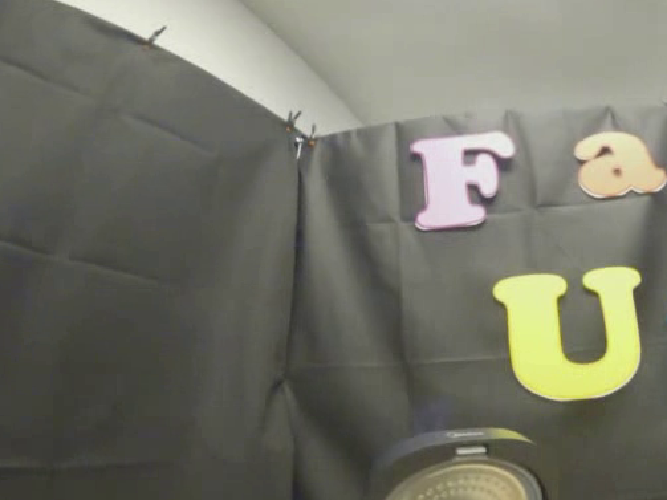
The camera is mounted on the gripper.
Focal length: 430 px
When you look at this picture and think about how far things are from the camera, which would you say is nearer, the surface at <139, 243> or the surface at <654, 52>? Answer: the surface at <139, 243>
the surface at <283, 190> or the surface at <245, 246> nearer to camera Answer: the surface at <245, 246>
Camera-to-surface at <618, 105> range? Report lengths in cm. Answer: 108 centimeters
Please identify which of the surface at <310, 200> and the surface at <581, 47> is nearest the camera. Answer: the surface at <310, 200>
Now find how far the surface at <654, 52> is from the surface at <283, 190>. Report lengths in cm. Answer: 262 centimeters
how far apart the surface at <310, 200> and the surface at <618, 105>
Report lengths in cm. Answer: 107 centimeters
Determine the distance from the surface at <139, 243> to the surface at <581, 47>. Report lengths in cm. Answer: 283 centimeters
